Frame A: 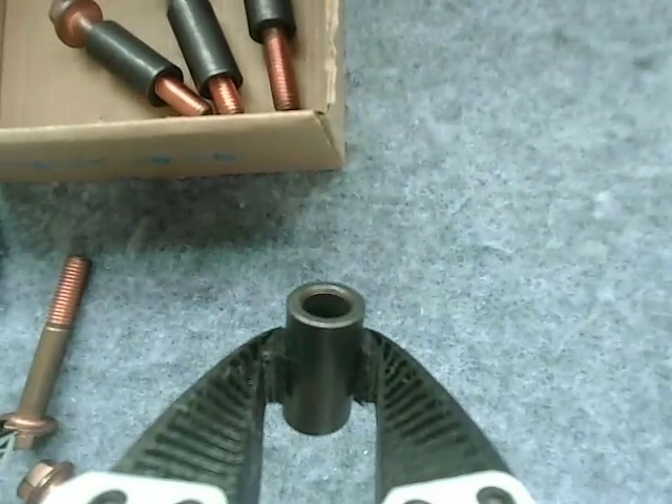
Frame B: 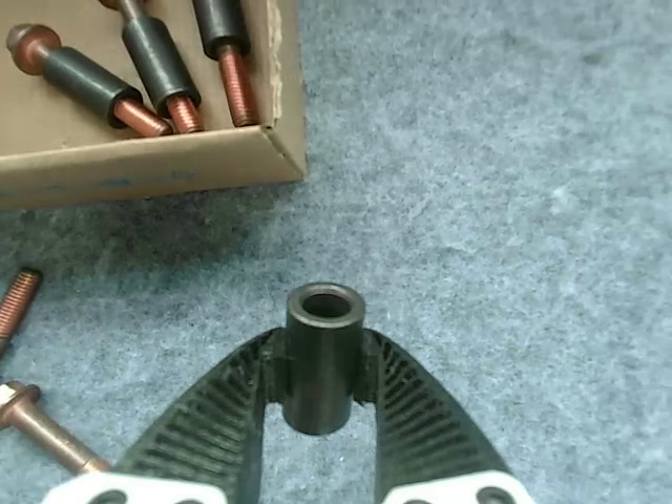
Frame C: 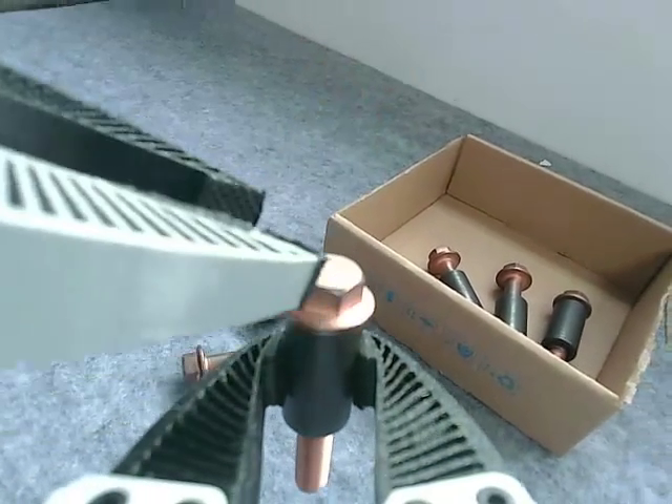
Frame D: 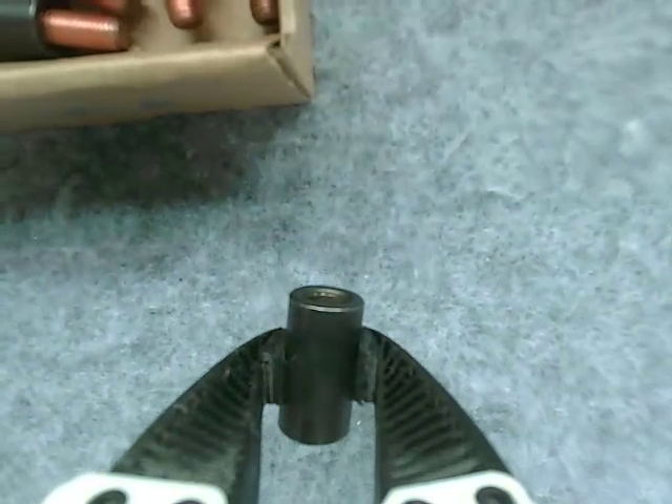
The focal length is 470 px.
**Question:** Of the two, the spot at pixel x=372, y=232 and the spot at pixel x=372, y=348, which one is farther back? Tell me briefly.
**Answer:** The spot at pixel x=372, y=232 is further away.

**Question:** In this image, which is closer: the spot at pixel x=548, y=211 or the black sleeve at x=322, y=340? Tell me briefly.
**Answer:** The black sleeve at x=322, y=340 is nearer the lens.

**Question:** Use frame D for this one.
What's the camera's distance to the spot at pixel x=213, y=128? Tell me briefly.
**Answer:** The camera is 5.8 in from the spot at pixel x=213, y=128.

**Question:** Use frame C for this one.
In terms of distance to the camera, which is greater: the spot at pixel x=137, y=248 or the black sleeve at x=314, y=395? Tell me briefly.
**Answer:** I'd go with the black sleeve at x=314, y=395.

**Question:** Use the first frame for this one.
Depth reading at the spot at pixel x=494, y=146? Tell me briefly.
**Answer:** The depth is 6.9 in.

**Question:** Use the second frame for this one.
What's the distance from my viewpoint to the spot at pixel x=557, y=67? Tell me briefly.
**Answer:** I'd estimate 6.9 in.

